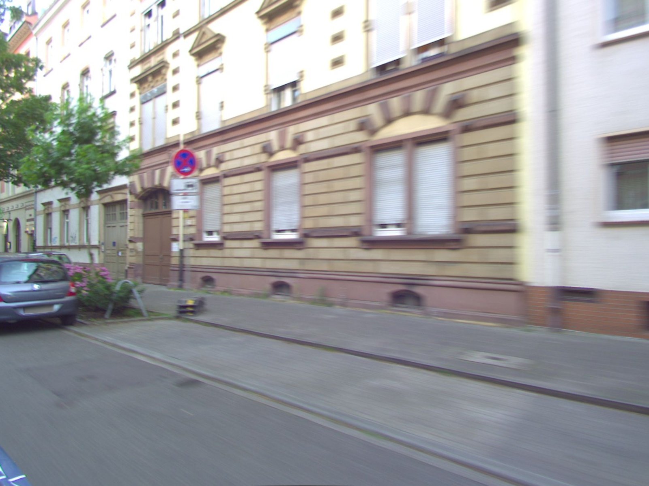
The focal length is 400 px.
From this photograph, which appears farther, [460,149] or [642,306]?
[460,149]

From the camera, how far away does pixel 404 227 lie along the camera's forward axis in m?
9.15

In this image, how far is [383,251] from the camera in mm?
8912

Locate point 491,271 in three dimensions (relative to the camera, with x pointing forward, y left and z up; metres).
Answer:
(7.51, -3.03, -0.51)

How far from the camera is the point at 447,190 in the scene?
8.26 m

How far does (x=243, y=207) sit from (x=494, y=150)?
7.03 meters

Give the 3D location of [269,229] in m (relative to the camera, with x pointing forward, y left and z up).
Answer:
(11.28, 1.56, 0.38)

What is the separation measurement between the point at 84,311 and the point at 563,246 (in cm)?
1027

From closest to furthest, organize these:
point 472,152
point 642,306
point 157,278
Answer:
1. point 642,306
2. point 472,152
3. point 157,278

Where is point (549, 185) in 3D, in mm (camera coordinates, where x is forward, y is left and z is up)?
(7026, -3786, 953)

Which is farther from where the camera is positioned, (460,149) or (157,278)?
(157,278)

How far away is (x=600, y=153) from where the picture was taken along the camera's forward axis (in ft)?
21.5

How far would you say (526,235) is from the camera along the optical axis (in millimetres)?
7234

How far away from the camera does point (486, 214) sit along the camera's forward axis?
760 centimetres

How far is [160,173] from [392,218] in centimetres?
944

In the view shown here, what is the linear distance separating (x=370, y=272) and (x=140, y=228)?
1100 centimetres

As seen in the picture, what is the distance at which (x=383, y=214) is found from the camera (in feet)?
30.0

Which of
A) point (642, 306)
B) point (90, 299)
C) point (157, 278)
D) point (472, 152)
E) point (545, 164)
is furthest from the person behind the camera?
point (157, 278)

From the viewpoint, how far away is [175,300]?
36.3 ft

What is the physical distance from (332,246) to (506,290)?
399cm

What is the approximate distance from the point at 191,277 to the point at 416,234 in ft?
27.1

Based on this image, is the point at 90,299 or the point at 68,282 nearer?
the point at 68,282

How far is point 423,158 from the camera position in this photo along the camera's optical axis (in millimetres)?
8567
